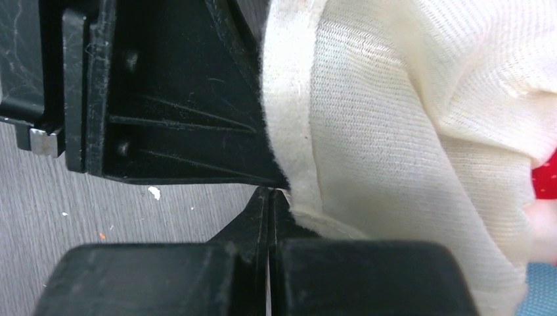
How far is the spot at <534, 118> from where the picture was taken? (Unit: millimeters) 62 mm
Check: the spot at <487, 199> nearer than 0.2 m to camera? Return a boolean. True
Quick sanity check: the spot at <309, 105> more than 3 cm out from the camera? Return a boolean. True
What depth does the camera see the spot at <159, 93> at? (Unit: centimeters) 8.8 cm
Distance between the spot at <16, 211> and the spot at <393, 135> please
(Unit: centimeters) 24.0 cm
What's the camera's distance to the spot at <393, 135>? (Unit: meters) 0.060 m
